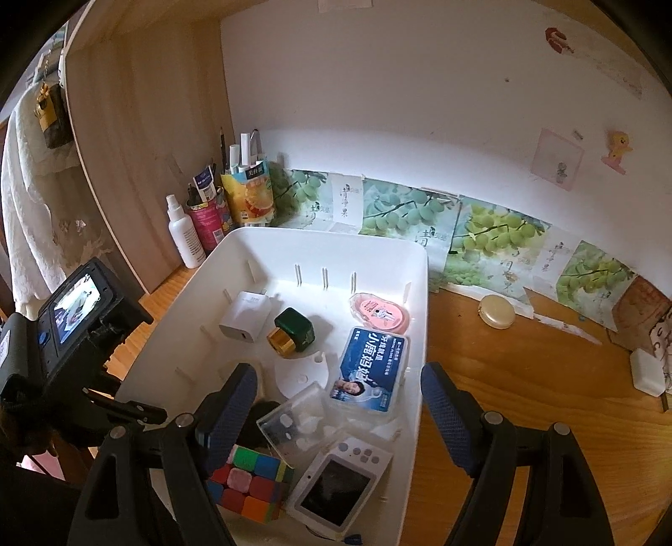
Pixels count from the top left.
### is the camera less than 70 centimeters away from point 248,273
Yep.

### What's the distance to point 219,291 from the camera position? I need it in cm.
31.7 centimeters.

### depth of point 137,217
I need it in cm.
31.7 centimeters.

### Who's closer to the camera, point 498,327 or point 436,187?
Point 498,327.

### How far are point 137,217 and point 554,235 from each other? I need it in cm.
69.1 centimeters.

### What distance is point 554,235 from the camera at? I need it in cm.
31.0 centimeters.

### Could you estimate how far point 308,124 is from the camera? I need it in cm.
38.1 centimeters.

